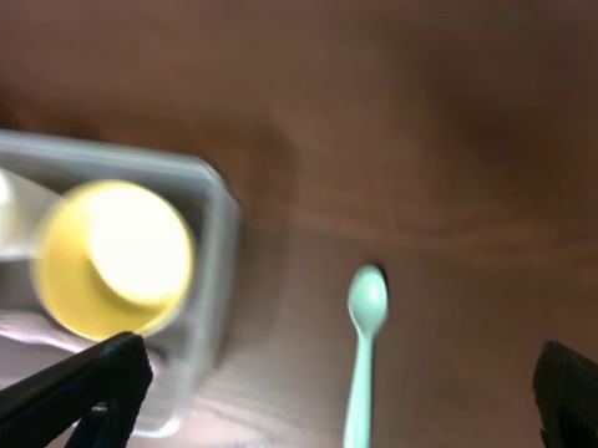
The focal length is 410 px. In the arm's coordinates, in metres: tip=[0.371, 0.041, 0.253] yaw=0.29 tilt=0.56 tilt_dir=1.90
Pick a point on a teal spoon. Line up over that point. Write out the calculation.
Teal spoon: pixel (368, 303)
Where the gripper would land: (344, 301)
Gap right in the image ≈ 0.020 m
Gap up in the image ≈ -0.001 m
Image right, in the arm's axes = (cos(yaw), sin(yaw)) = (cos(0.29), sin(0.29)) = (0.958, 0.286)
Image up, in the arm's axes = (-sin(yaw), cos(yaw)) = (-0.286, 0.958)
Move = gap right * image right + gap up * image up = 0.020 * (0.958, 0.286) + (-0.001) * (-0.286, 0.958) = (0.019, 0.005) m
Goal = tip + move = (0.371, 0.041) + (0.019, 0.005) = (0.390, 0.046) m
Distance to move = sqrt(0.019^2 + 0.005^2) = 0.01965 m
Lined up before the move (within 0.02 m)? 0.01965 < 0.02, so yes
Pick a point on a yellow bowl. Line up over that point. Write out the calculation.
Yellow bowl: pixel (99, 305)
Where the gripper would land: (344, 301)
Gap right in the image ≈ -0.200 m
Gap up in the image ≈ -0.003 m
Image right, in the arm's axes = (cos(yaw), sin(yaw)) = (cos(0.29), sin(0.29)) = (0.958, 0.286)
Image up, in the arm's axes = (-sin(yaw), cos(yaw)) = (-0.286, 0.958)
Move = gap right * image right + gap up * image up = -0.200 * (0.958, 0.286) + (-0.003) * (-0.286, 0.958) = (-0.191, -0.060) m
Goal = tip + move = (0.371, 0.041) + (-0.191, -0.060) = (0.180, -0.019) m
Distance to move = sqrt((-0.191)^2 + (-0.060)^2) = 0.200 m
Lined up before the move (within 0.02 m)? 0.200 >= 0.02, so no
